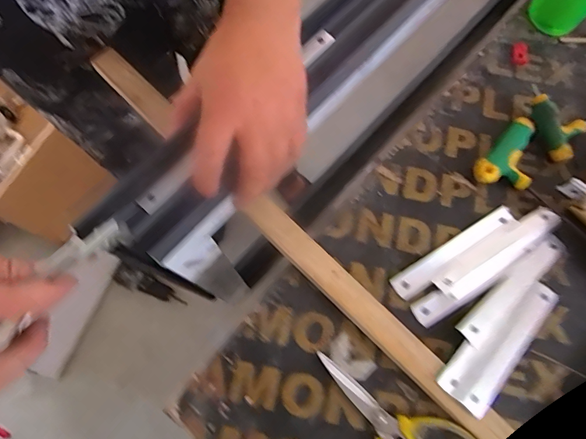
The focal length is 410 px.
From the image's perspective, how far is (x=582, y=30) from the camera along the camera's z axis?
0.470 m

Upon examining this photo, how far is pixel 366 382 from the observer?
13.99 inches

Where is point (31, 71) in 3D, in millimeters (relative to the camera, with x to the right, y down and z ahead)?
(-284, -161, 449)

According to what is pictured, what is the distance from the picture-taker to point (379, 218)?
0.396 m

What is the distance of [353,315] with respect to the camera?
1.159ft

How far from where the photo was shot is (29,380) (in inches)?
44.84

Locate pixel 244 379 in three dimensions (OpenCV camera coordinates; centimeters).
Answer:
(-4.1, 13.7, 35.3)

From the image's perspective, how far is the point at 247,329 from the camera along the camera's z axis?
0.362m

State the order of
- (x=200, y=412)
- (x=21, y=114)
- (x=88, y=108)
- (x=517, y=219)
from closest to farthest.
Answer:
(x=200, y=412), (x=517, y=219), (x=88, y=108), (x=21, y=114)

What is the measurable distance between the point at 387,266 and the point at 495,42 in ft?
0.923

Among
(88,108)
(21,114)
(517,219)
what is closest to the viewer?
(517,219)

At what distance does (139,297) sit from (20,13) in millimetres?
909

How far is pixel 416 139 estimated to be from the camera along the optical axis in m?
0.420

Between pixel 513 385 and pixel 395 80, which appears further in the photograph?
pixel 395 80

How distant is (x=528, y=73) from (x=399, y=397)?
14.22 inches

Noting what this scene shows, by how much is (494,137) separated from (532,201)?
0.075m

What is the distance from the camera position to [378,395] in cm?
35.5

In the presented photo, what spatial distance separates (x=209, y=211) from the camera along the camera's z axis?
1.082 ft

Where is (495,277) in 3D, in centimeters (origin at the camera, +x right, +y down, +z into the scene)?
(18.9, 5.4, 38.4)

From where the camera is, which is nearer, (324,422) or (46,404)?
(324,422)

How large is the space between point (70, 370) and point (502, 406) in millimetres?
1104

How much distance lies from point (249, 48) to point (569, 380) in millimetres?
391

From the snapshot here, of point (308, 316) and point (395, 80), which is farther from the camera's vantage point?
point (395, 80)
